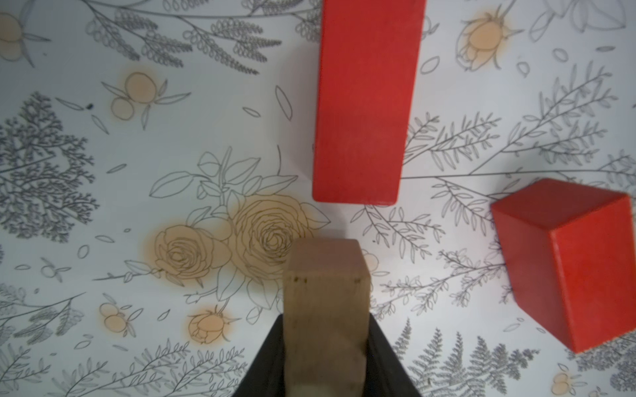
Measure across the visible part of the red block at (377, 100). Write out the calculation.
Physical size: about 2.7 cm
Opposite edges: (318, 97), (410, 103)
Apparent size = sqrt((410 - 318)^2 + (103 - 97)^2) = 92 px
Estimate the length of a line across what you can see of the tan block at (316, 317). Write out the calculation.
Physical size: about 2.8 cm
Opposite edges: (283, 317), (368, 317)
Apparent size = 368 - 283 = 85 px
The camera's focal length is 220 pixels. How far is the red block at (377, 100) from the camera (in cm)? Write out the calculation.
Distance = focal length * physical size / apparent size = 220 * 2.7 / 92 = 6.5 cm
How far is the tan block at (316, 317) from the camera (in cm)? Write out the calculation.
Distance = focal length * physical size / apparent size = 220 * 2.8 / 85 = 7.2 cm
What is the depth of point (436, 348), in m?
0.12
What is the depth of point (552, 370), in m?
0.13
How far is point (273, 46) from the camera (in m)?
0.09
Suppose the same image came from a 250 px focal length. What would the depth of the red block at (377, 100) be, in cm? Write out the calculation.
Distance = focal length * physical size / apparent size = 250 * 2.7 / 92 = 7.3 cm
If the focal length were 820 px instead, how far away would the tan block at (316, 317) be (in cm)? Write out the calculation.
Distance = focal length * physical size / apparent size = 820 * 2.8 / 85 = 27.0 cm
